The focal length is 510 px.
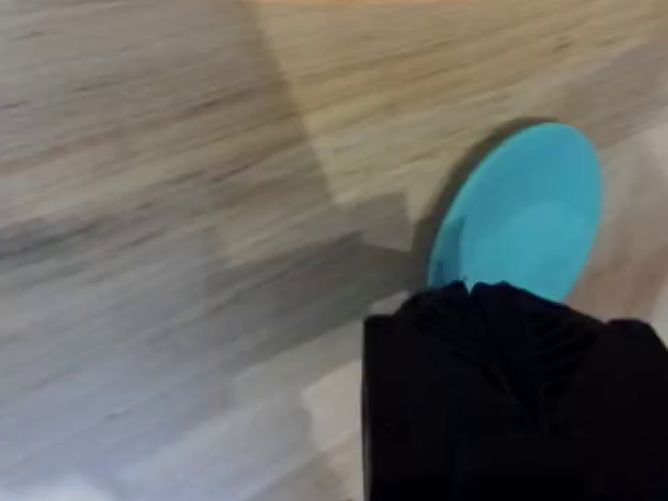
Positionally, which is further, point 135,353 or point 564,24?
point 564,24

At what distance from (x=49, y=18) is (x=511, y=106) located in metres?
0.16

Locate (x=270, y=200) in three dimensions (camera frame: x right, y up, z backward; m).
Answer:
(-0.020, 0.016, -0.164)

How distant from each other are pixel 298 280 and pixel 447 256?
0.220 ft

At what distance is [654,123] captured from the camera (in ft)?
0.89

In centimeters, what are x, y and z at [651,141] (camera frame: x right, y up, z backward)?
(17.6, 6.0, -27.8)

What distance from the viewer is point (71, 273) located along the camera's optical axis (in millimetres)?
139

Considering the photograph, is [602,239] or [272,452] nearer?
[272,452]

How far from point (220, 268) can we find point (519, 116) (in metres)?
0.14

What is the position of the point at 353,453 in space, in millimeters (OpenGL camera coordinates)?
(9, -94, -236)

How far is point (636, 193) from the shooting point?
0.29 metres

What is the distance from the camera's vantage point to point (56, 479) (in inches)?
6.24

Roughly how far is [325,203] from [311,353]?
0.199 ft

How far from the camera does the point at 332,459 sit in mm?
229

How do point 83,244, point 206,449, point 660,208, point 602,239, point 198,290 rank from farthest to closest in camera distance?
point 660,208, point 602,239, point 206,449, point 198,290, point 83,244

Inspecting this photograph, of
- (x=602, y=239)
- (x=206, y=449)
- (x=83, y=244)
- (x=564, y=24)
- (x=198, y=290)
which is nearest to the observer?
(x=83, y=244)

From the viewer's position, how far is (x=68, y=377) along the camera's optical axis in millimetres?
149

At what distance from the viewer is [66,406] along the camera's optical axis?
0.497 feet

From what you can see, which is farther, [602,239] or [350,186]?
[602,239]

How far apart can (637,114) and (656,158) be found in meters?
0.04

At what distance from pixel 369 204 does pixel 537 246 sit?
0.342 feet

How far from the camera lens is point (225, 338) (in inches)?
6.82

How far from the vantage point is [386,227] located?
0.637 ft
